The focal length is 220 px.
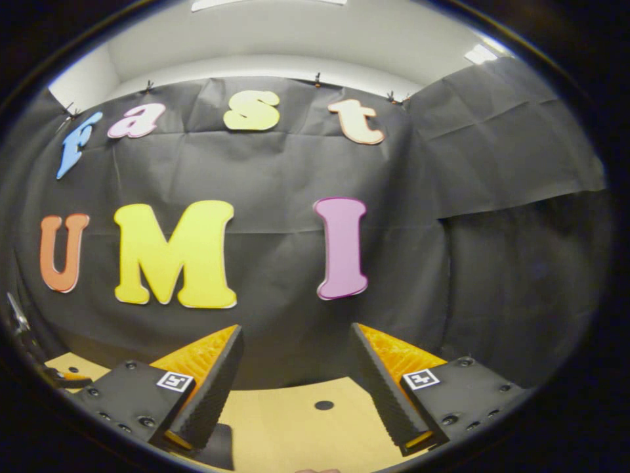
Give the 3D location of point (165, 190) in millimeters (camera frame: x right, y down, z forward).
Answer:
(-388, -141, 438)

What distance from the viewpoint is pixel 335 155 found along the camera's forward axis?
2.023 feet

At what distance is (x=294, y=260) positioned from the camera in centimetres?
51.3

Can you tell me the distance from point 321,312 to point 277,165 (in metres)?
0.47

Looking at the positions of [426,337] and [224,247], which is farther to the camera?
[426,337]

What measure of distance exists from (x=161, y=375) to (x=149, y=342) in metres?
0.54

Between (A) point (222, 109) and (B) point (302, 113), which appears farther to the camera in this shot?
(B) point (302, 113)

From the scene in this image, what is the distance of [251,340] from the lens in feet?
1.48

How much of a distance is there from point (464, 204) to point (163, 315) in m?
0.96

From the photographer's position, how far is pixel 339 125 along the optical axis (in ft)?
2.12

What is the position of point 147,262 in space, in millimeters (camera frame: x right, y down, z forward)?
(-409, 71, 394)

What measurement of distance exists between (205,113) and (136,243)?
51.1cm

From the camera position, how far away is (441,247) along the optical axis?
663 mm

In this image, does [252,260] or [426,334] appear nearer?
[252,260]

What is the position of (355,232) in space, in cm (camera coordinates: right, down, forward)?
(11.1, -1.1, 56.9)

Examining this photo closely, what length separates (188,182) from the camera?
0.47 m

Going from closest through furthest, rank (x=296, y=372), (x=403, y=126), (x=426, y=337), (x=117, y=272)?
(x=117, y=272), (x=296, y=372), (x=426, y=337), (x=403, y=126)

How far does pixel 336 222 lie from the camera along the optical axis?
1.826 feet

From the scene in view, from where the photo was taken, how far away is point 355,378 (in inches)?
22.13

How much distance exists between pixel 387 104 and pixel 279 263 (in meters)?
0.90

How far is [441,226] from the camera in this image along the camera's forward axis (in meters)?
0.67

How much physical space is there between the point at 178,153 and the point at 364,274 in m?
0.67

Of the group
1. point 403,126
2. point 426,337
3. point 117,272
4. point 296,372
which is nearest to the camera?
point 117,272
